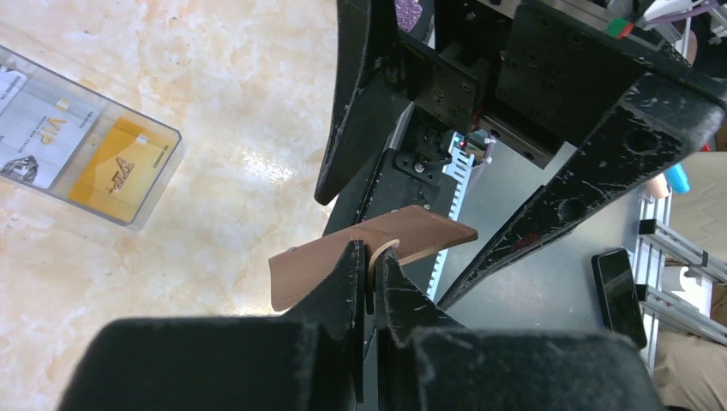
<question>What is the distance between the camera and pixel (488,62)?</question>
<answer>157 mm</answer>
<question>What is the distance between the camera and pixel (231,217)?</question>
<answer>397 mm</answer>
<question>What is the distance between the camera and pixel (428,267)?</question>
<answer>481 mm</answer>
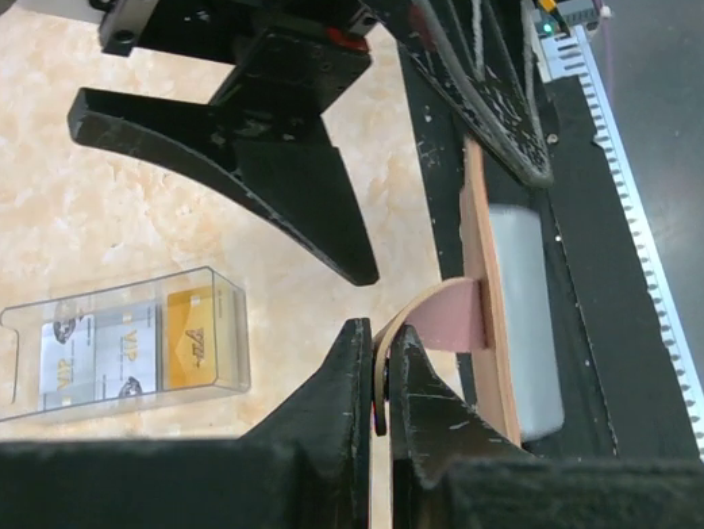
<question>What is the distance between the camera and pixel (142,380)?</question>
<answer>505 mm</answer>
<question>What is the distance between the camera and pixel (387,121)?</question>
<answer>539 mm</answer>
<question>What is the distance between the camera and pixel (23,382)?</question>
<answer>538 mm</answer>
